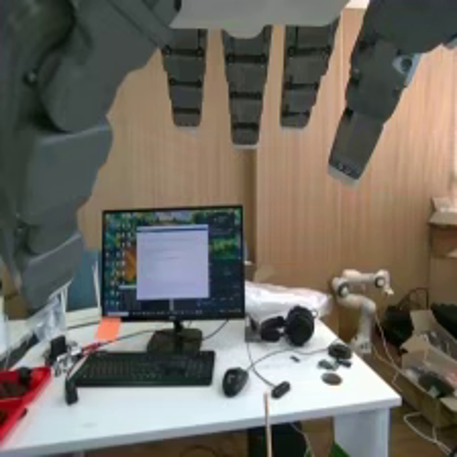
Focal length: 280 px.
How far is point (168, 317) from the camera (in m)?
1.052
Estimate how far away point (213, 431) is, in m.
0.702
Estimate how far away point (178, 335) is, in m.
1.105
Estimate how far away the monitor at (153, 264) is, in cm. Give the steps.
Physical size ≈ 53.2 cm
Opposite edges: (103, 264), (241, 264)
Size in pixels = 241 − 103 = 138 px
Distance = focal length × physical size ÷ size in pixels = 280 × 53.2 ÷ 138 = 107.9 cm
